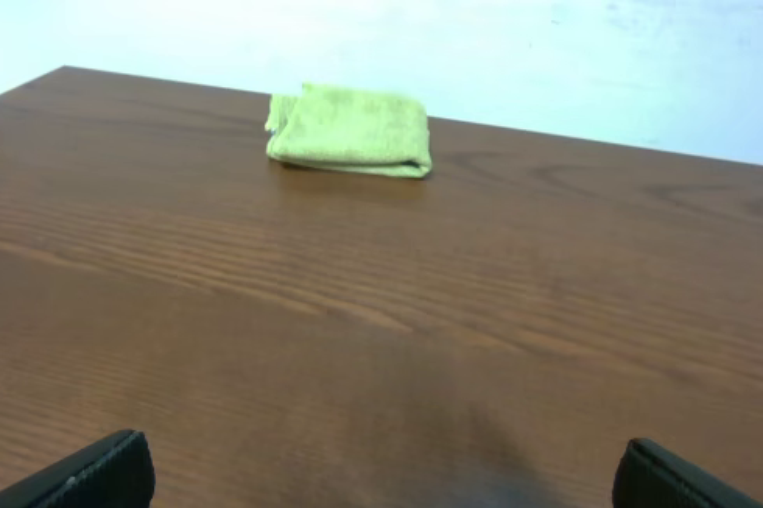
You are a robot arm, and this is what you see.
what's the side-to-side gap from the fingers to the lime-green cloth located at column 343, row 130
3.5 cm to the left
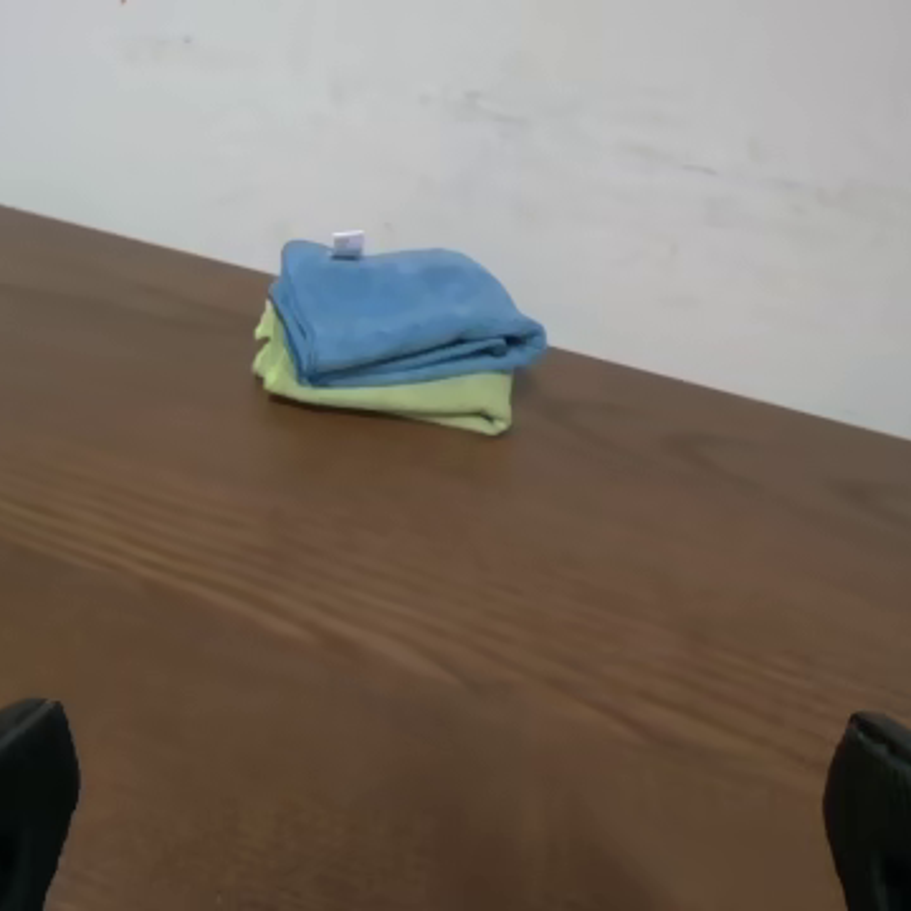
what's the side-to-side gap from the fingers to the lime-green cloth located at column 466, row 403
1.2 cm to the right
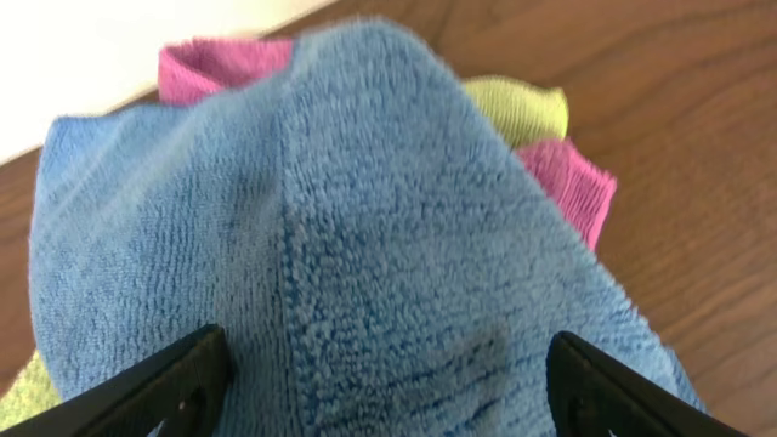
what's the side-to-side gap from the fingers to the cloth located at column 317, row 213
1.6 cm to the left
